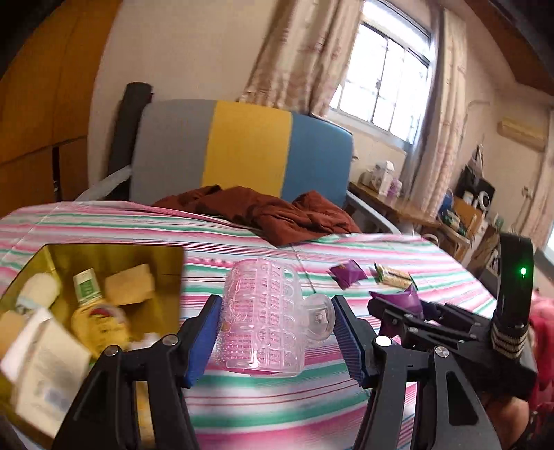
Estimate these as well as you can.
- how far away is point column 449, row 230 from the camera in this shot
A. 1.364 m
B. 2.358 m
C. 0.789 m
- A. 1.364 m
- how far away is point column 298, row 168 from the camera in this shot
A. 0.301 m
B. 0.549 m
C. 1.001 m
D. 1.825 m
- C. 1.001 m
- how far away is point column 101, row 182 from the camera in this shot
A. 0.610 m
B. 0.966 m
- A. 0.610 m
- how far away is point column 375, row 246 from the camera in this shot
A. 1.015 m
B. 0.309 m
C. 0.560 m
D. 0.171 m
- C. 0.560 m
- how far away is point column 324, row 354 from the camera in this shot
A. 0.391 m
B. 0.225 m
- B. 0.225 m
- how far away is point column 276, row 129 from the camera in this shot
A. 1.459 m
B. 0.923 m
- B. 0.923 m
